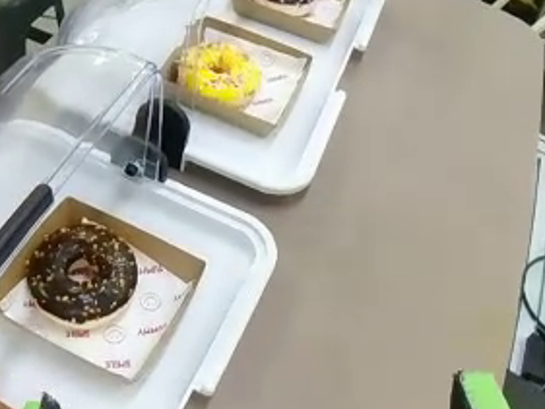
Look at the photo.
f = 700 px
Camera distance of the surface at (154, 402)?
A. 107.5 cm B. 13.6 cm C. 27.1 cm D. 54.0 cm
D.
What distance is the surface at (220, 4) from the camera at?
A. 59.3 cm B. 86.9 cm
B.
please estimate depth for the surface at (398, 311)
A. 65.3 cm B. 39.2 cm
A.
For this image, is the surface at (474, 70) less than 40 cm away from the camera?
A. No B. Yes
A.
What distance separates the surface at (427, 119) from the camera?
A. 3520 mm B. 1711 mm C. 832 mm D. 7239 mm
C.
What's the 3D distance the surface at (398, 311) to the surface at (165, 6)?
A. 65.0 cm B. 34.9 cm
B.
